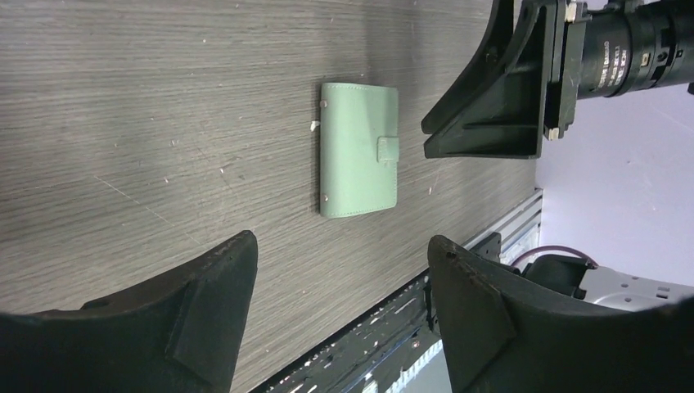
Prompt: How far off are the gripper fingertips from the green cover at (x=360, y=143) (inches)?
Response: Distance is 5.8 inches.

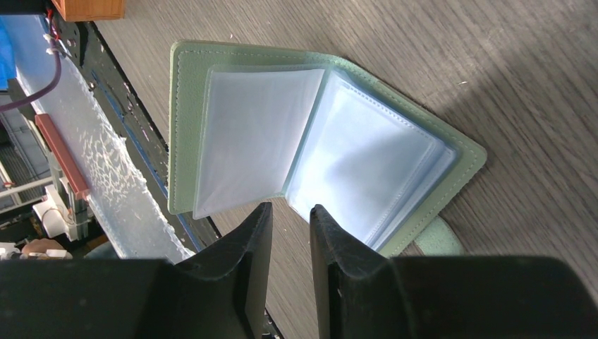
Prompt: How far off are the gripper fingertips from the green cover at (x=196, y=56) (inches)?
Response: Distance is 3.1 inches.

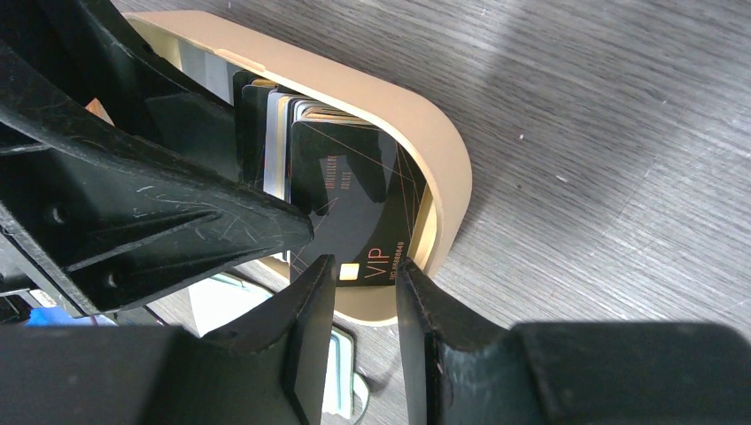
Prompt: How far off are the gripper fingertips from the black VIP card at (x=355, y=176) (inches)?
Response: Distance is 1.4 inches.

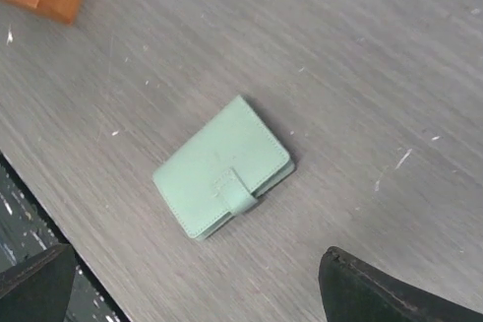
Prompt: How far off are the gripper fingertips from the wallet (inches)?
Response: Distance is 7.8 inches.

